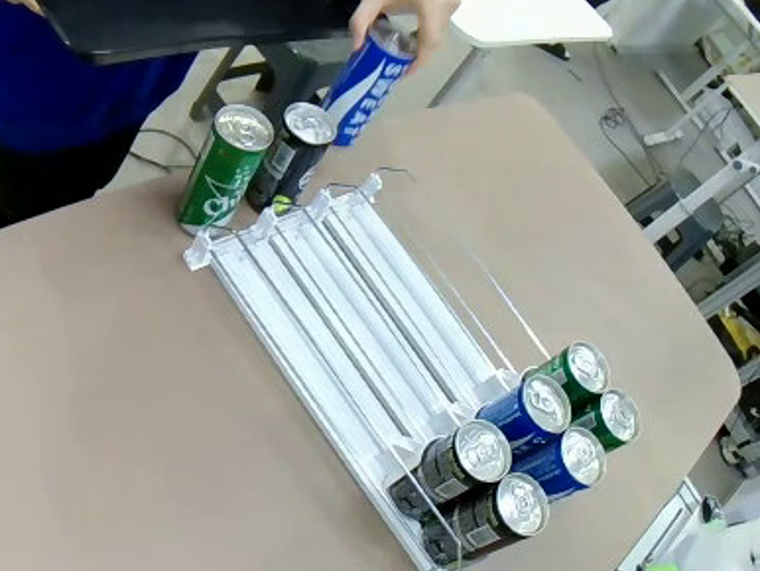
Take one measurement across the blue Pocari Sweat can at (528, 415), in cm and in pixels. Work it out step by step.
Real span ≈ 6.3 cm
Opposite edges: (505, 432), (564, 390)
Span in pixels = √((564 − 505)² + (432 − 390)²) = 72 px
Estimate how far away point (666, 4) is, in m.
3.397
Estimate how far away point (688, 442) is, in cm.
89.6
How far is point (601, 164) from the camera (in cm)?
279.8
